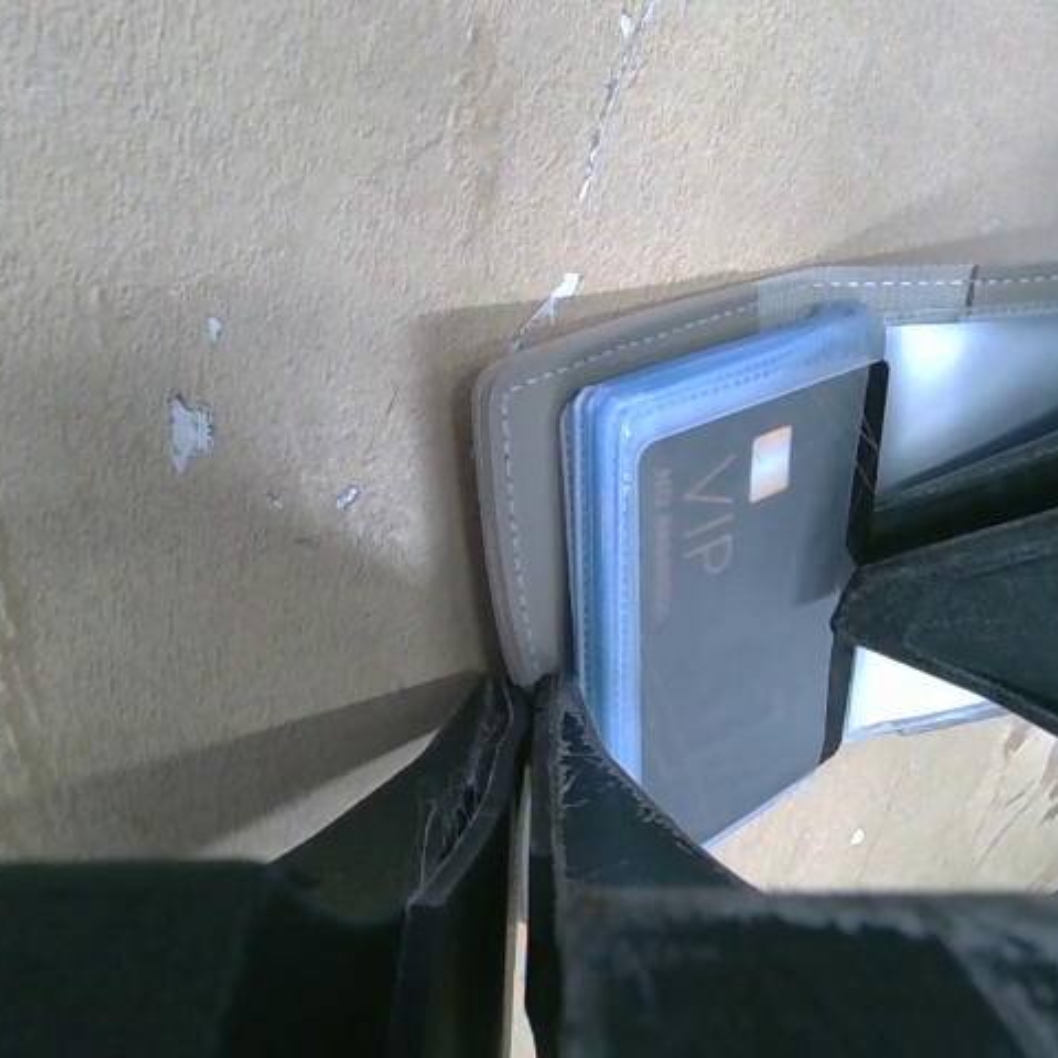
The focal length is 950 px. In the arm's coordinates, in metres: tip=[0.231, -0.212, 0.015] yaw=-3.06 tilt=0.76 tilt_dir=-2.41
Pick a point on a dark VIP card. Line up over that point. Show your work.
Dark VIP card: pixel (743, 479)
Going straight down, the gripper lands at: (502, 675)
Offset right in the picture ≈ 0.035 m
Offset up in the picture ≈ 0.031 m
Picture right, in the arm's axes = (cos(yaw), sin(yaw)) = (cos(-3.06), sin(-3.06)) = (-0.997, -0.082)
Picture up, in the arm's axes = (-sin(yaw), cos(yaw)) = (0.082, -0.997)
Move = offset right × picture right + offset up × picture up = 0.035 × (-0.997, -0.082) + 0.031 × (0.082, -0.997) = (-0.032, -0.034) m
New position = tip + move = (0.231, -0.212) + (-0.032, -0.034) = (0.199, -0.246) m
Length of the move = √((-0.032)² + (-0.034)²) = 0.047 m
Lined up already (within 0.02 m)? 0.047 ≥ 0.02, so no
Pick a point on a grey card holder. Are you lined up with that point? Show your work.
Grey card holder: pixel (536, 375)
Going straight down, the gripper lands at: (502, 675)
Offset right in the picture ≈ 0.002 m
Offset up in the picture ≈ 0.050 m
Picture right, in the arm's axes = (cos(yaw), sin(yaw)) = (cos(-3.06), sin(-3.06)) = (-0.997, -0.082)
Picture up, in the arm's axes = (-sin(yaw), cos(yaw)) = (0.082, -0.997)
Move = offset right × picture right + offset up × picture up = 0.002 × (-0.997, -0.082) + 0.050 × (0.082, -0.997) = (0.002, -0.050) m
New position = tip + move = (0.231, -0.212) + (0.002, -0.050) = (0.233, -0.262) m
Length of the move = √(0.002² + (-0.050)²) = 0.050 m
Lined up (within 0.02 m)? 0.050 ≥ 0.02, so no
